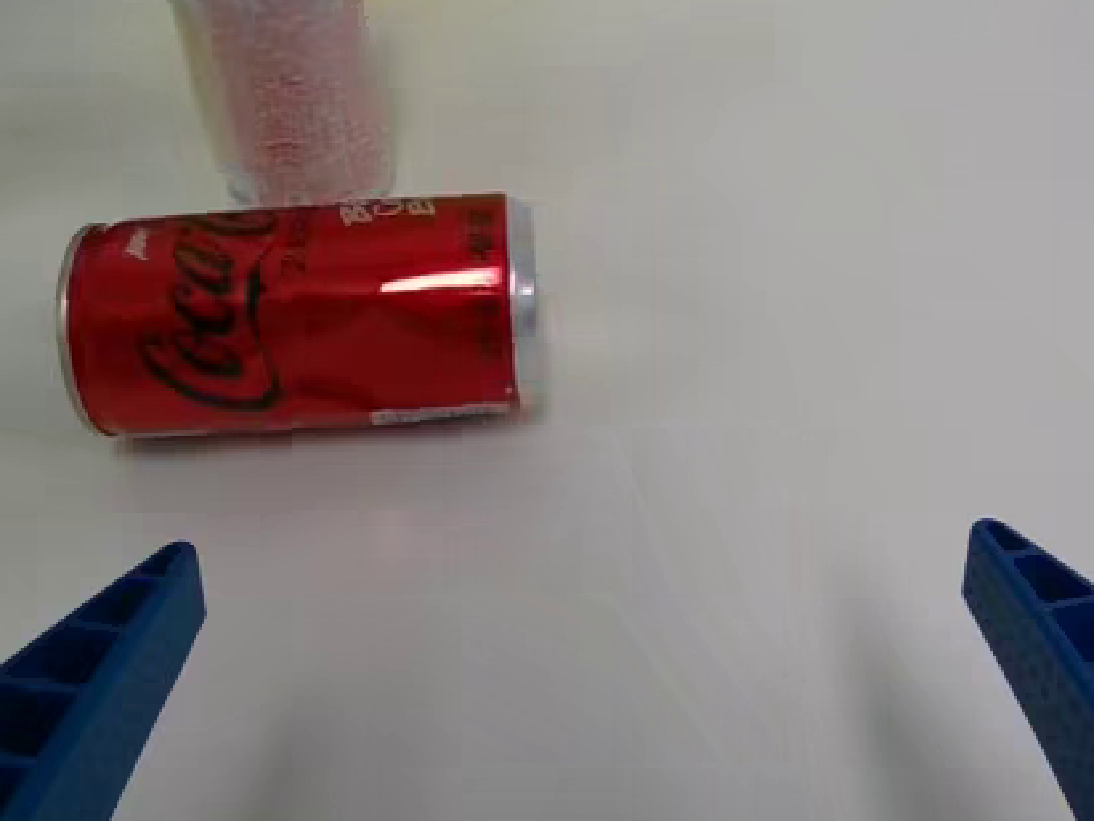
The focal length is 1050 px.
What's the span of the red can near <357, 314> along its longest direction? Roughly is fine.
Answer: 10 centimetres
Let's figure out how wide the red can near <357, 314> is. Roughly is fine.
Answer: 5 centimetres
